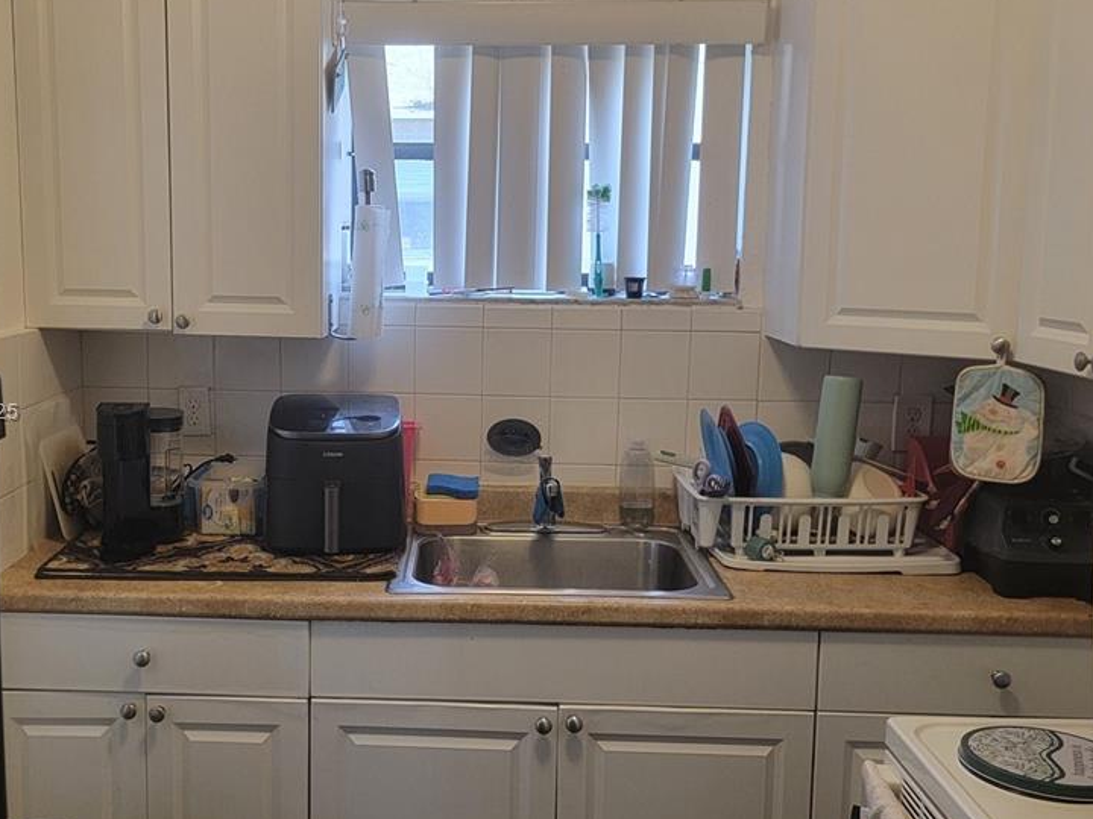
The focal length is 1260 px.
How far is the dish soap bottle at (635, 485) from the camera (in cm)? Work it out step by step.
Opposite edges: (636, 441), (636, 529)
Physical span ≈ 19.5 cm
Span in pixels = 529 - 441 = 88 px
Distance = focal length * physical span / span in pixels = 1260 * 19.5 / 88 = 279.2 cm
